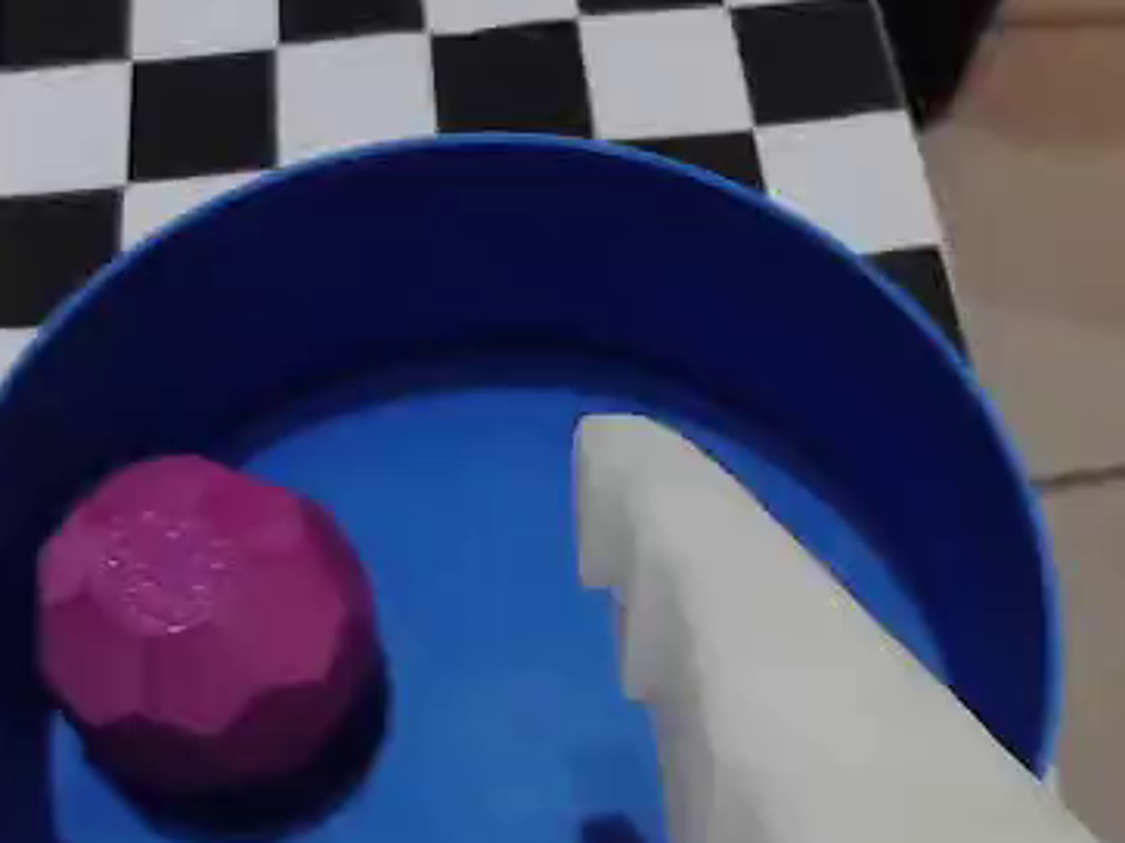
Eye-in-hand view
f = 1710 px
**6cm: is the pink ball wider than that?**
no

